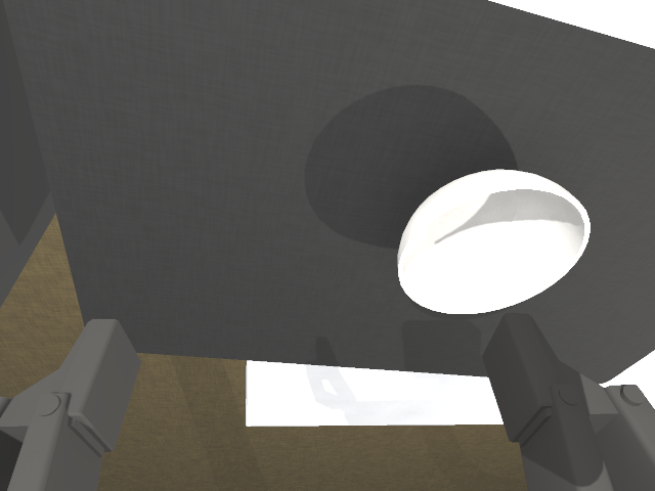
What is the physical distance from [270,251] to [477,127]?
161 millimetres

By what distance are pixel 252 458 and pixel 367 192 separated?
2504 mm

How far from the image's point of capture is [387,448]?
7.959ft

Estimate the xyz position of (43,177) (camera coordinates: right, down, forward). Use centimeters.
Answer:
(-47.3, -11.3, 70.8)

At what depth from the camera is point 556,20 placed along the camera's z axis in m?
0.209

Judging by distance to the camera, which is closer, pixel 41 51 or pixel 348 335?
pixel 41 51

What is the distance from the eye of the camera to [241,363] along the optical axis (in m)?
1.654

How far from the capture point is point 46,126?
23.1cm

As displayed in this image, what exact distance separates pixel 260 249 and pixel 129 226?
0.089 metres

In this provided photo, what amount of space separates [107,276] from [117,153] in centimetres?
11.5

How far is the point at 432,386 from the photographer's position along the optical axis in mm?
484

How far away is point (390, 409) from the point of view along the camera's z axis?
52.3 centimetres

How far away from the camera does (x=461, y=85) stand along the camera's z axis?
0.752 feet

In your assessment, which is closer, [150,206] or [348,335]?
[150,206]

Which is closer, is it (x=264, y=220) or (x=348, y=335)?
(x=264, y=220)

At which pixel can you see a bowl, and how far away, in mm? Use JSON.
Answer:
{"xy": [490, 241], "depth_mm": 310}

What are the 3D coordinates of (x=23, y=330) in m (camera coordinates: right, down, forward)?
(-1.014, 0.285, 1.414)

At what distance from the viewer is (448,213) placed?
29.0cm
